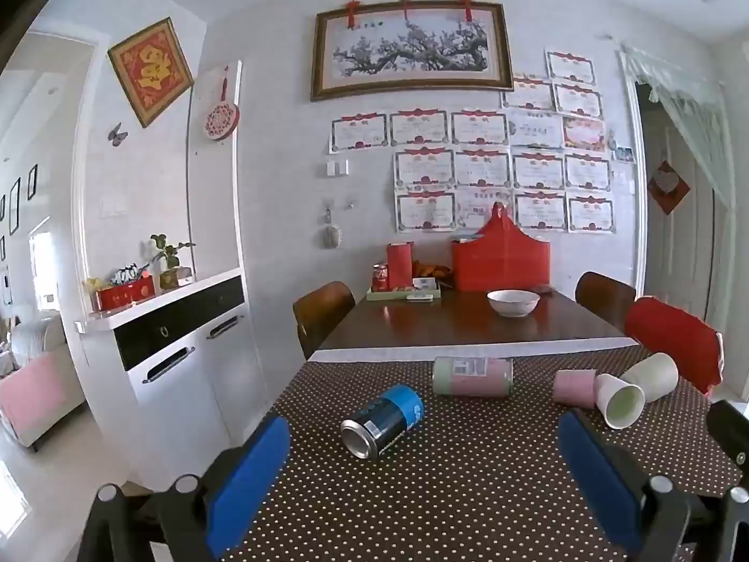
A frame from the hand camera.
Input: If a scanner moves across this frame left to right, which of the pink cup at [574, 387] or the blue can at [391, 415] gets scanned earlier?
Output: the blue can
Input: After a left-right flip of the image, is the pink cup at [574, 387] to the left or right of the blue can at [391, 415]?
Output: left
